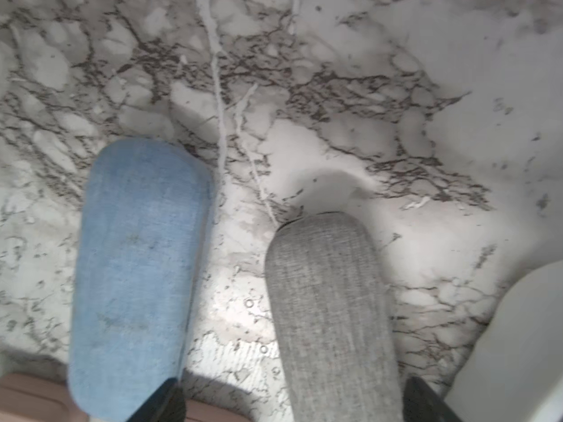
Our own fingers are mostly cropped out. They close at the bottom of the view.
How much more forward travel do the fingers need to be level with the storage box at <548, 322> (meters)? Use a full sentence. Counting only the direction the gripper points, the storage box at <548, 322> is ahead of the jaw tips by 0.037 meters.
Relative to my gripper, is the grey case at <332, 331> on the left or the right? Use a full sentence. In this image, the grey case at <332, 331> sits on the gripper's right.
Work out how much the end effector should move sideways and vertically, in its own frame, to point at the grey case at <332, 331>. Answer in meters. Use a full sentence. To center the grey case at <332, 331> on the tool axis, the gripper moves 0.018 meters to the right and 0.022 meters down.
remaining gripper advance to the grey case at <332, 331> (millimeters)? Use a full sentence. Counting only the direction the gripper points, the grey case at <332, 331> is ahead of the jaw tips by 52 millimeters.
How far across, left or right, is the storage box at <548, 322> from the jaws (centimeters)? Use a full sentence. The left/right gap between the gripper fingers and the storage box at <548, 322> measures 10.8 centimeters to the right.
